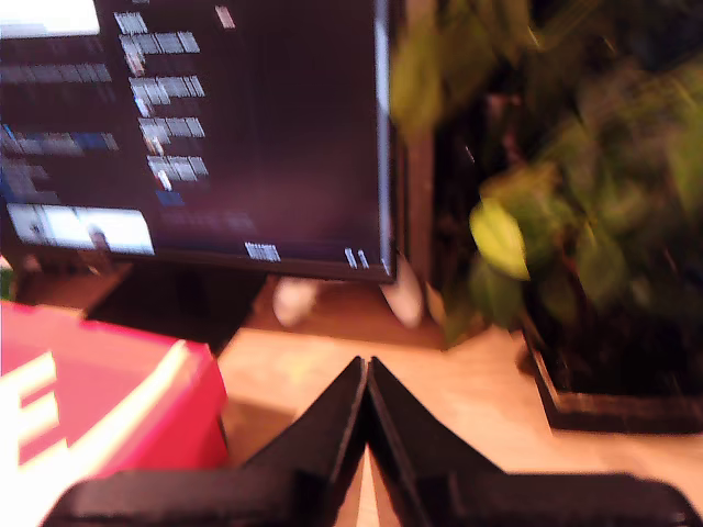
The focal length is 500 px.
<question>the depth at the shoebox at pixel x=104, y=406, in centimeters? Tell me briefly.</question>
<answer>31.3 cm, roughly.</answer>
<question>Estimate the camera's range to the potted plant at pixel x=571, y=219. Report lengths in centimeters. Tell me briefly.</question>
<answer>32.0 cm from the camera.</answer>
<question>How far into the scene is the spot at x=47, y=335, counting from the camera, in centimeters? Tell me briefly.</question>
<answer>Maybe 36.6 cm.</answer>
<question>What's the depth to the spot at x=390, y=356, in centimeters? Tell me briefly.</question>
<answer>Around 49.5 cm.</answer>
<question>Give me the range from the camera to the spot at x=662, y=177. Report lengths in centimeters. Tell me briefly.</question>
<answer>28.3 cm from the camera.</answer>
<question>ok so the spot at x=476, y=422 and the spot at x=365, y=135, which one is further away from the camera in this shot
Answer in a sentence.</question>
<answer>The spot at x=476, y=422, it's more distant.</answer>
